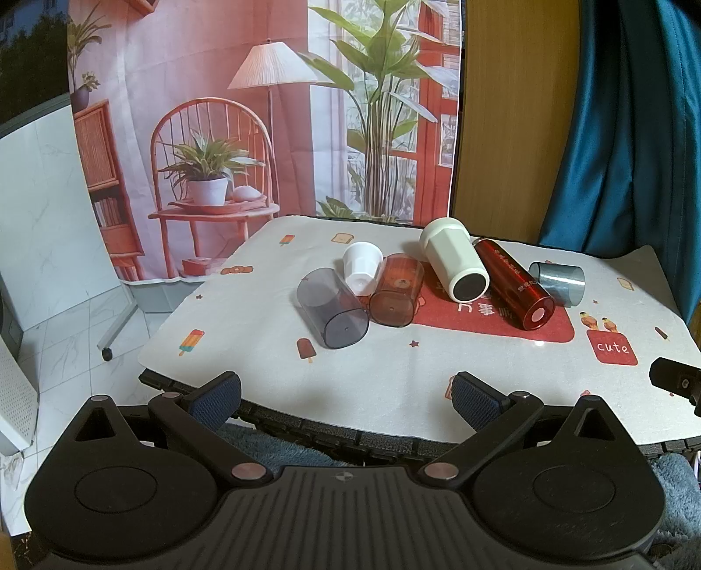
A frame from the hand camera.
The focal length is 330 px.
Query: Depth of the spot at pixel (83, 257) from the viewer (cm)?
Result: Depth: 112.5 centimetres.
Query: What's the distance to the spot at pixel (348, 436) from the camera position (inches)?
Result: About 11.9 inches.
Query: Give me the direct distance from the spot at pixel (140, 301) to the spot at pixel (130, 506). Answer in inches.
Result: My estimate is 53.8 inches.
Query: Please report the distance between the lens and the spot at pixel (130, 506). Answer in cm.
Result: 4.0 centimetres.
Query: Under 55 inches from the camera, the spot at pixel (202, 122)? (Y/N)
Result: Y
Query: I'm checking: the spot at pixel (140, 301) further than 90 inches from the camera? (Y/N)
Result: N
